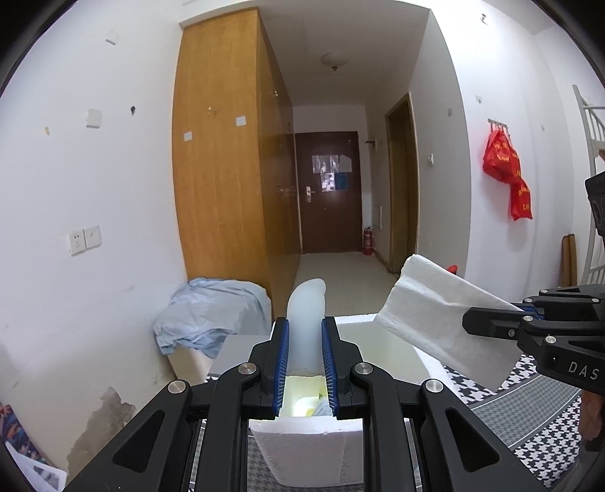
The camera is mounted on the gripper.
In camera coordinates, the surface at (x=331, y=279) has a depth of 280 centimeters.
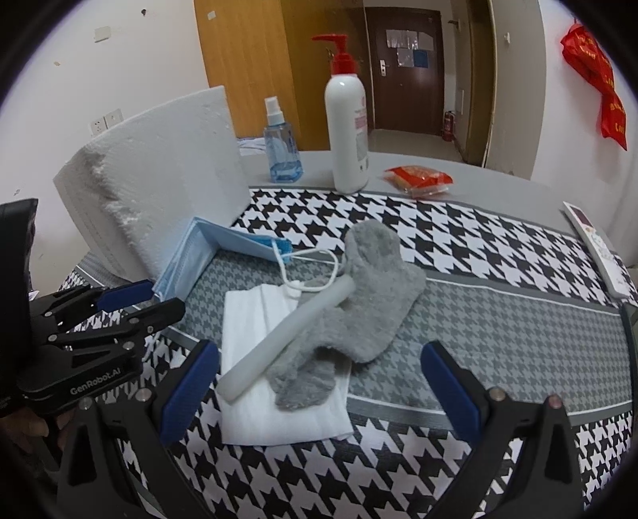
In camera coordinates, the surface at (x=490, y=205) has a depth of 25 centimeters.
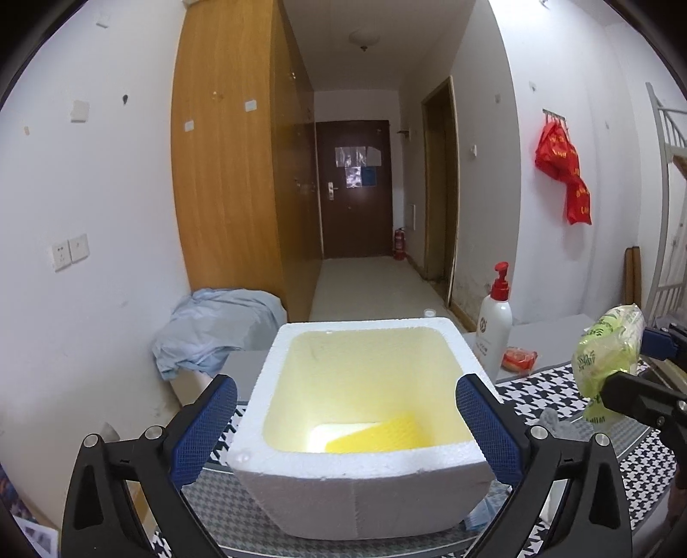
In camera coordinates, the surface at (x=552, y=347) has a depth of 43 centimeters.
